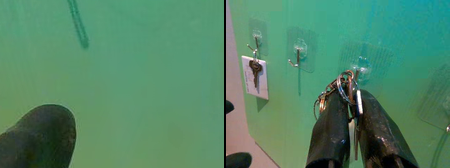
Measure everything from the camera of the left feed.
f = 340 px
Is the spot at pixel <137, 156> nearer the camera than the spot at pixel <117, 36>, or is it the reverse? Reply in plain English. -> The nearer one is the spot at pixel <117, 36>.
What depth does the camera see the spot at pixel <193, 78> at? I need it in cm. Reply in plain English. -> The camera is 21.5 cm from the spot at pixel <193, 78>.
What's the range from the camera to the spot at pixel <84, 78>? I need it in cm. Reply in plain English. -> 20.6 cm.
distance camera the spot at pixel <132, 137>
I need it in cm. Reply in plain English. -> Close to 23.3 cm.
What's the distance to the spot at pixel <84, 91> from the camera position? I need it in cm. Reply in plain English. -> Close to 21.0 cm.
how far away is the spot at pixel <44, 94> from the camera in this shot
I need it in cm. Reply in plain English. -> Around 20.7 cm.
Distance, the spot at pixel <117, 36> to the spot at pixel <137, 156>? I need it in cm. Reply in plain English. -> It comes to 9.4 cm.
